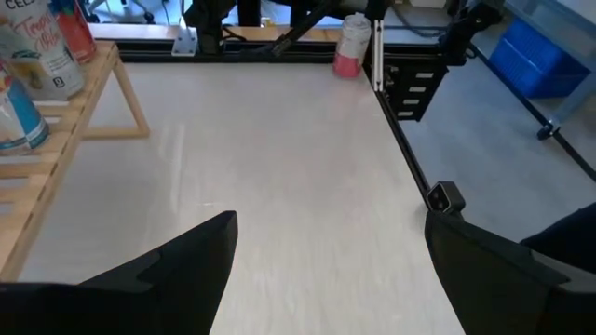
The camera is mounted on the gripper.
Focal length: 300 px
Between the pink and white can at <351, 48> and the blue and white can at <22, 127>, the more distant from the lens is the pink and white can.
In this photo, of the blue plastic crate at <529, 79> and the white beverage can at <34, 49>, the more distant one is the blue plastic crate.
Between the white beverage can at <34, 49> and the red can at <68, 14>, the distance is 6.9cm.
